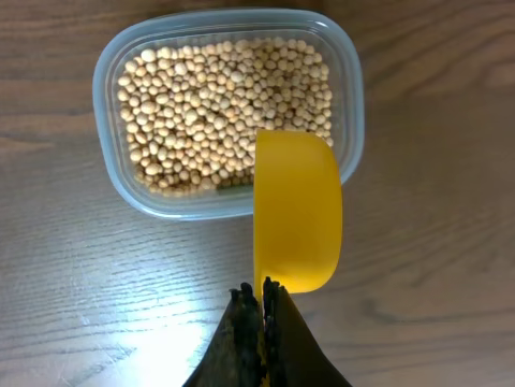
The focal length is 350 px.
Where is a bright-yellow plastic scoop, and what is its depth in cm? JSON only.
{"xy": [297, 187], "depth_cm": 10.9}
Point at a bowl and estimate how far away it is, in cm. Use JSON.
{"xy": [202, 27], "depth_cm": 20.3}
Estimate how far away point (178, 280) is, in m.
0.298
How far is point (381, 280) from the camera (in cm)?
32.9
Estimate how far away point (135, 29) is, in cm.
19.0
